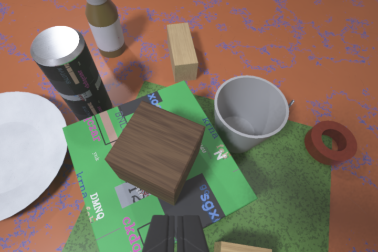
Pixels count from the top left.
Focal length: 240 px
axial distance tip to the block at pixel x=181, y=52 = 300 millimetres.
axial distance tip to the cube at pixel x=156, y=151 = 103 millimetres.
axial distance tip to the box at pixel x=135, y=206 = 128 millimetres.
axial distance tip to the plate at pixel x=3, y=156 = 228 millimetres.
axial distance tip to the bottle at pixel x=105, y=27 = 300 millimetres.
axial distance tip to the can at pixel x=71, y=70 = 173 millimetres.
